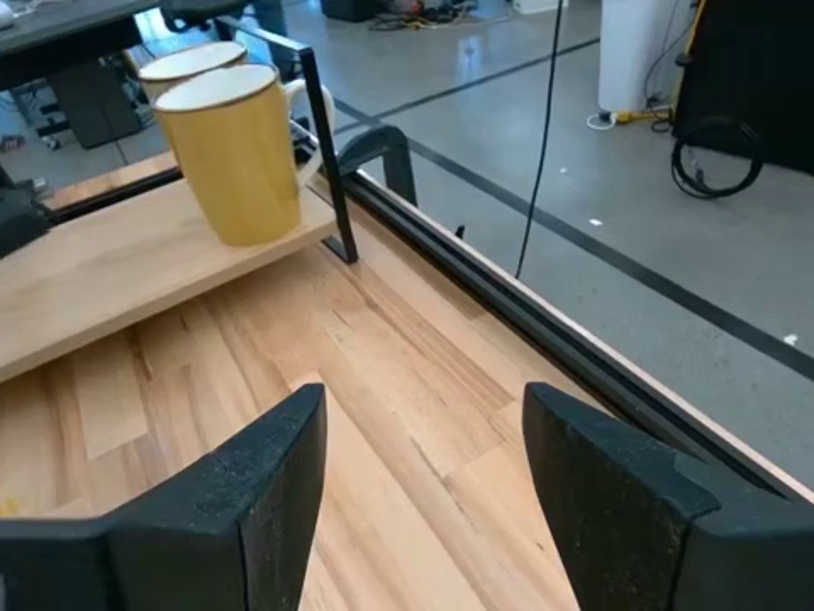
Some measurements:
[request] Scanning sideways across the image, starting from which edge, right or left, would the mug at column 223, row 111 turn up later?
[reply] right
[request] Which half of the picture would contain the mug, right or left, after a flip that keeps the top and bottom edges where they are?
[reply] right
